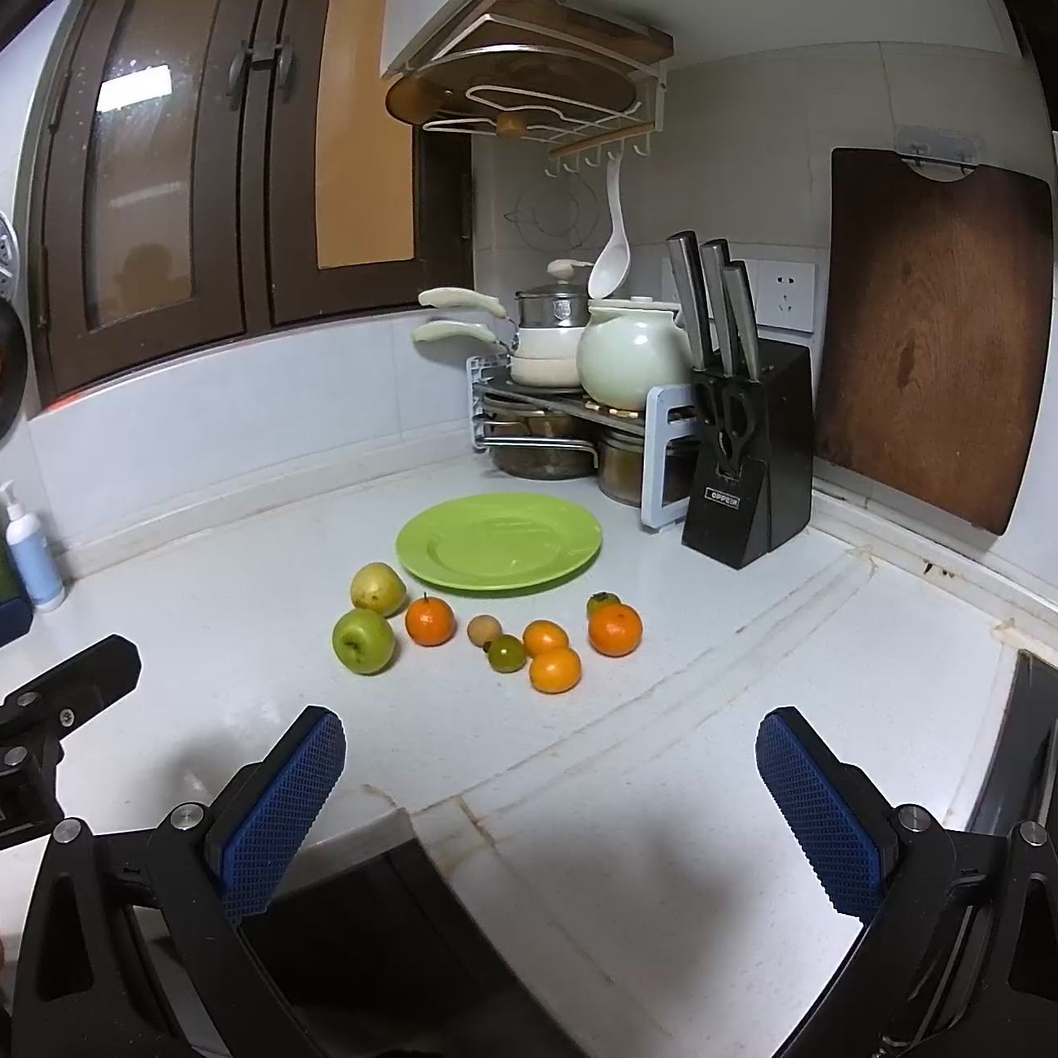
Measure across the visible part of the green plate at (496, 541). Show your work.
Actual span ≈ 22.0 cm
Edge pixels: (396, 542), (601, 542)
Span in the image = 601 − 396 = 205 px
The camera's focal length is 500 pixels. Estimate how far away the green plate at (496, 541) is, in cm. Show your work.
Distance = focal length × actual span / span in the image = 500 × 22.0 / 205 = 53.7 cm
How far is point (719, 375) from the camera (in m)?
0.426
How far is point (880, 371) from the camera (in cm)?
43.4
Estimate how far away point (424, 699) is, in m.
0.352
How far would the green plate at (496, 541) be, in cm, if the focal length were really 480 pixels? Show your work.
Distance = focal length × actual span / span in the image = 480 × 22.0 / 205 = 51.5 cm
